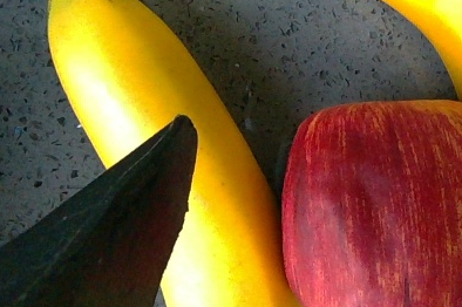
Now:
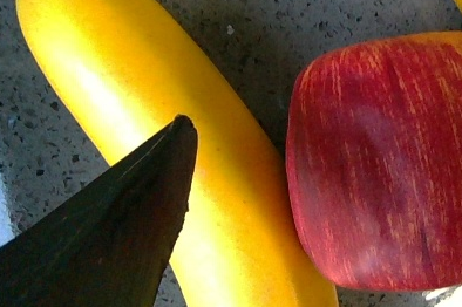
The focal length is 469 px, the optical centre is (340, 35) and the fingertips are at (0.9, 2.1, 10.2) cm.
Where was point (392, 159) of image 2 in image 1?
[386, 213]
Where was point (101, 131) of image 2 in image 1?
[112, 153]
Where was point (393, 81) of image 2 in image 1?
[393, 143]
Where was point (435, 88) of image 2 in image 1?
[429, 153]
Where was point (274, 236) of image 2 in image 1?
[264, 269]
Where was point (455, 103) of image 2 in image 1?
[445, 169]
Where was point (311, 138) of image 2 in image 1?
[313, 185]
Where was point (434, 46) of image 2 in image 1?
[431, 114]
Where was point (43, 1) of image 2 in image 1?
[75, 26]
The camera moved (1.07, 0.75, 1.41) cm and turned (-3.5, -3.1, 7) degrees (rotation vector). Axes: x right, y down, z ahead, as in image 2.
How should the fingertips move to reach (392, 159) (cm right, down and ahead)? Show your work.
Match in image 1: (386, 213)
Lens distortion: small
Corrected for the turn = (386, 213) rotated by (3.5, 3.1, -7) degrees = (430, 174)
Shift in x = 430 − 392 = 38 px
Pixels from centre = 430 − 340 = 90 px
Depth = (focal length × move right − pixels from centre × move ahead) ÷ shift = (469 × 1.07 − 90 × 1.41) ÷ 38 = (501.83 − 126.9) ÷ 38 = 374.93 ÷ 38 = 9.9 cm
Right of the camera = (x − centre x) × depth ÷ focal length = (392 − 340) × 9.9 ÷ 469 = 1.1 cm
Down from the camera = (y − centre y) × depth ÷ focal length = (159 − 35) × 9.9 ÷ 469 = 2.6 cm
From the fingertips = (right, down, depth) − fingertips = (1.1, 2.6, 9.9) − (0.9, 2.1, 10.2) = (0.2, 0.5, -0.3) cm
Between the fingers? yes
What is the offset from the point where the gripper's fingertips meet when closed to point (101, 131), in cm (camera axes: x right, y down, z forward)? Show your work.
Match in image 1: (112, 153)
Lens distortion: small
Corrected for the turn = (112, 153) rotated by (3.5, 3.1, -7) degrees = (159, 145)
Shift in x = 159 − 101 = 58 px
Pixels from centre = 159 − 340 = -181 px
Depth = (focal length × move right − pixels from centre × move ahead) ÷ shift = (469 × 1.07 − (-181) × 1.41) ÷ 58 = (501.83 − (-255.21)) ÷ 58 = 757.04 ÷ 58 = 13.1 cm
Right of the camera = (x − centre x) × depth ÷ focal length = (101 − 340) × 13.1 ÷ 469 = -6.7 cm
Down from the camera = (y − centre y) × depth ÷ focal length = (131 − 35) × 13.1 ÷ 469 = 2.7 cm
From the fingertips = (right, down, depth) − fingertips = (-6.7, 2.7, 13.1) − (0.9, 2.1, 10.2) = (-7.6, 0.6, 2.9) cm
Between the fingers? no
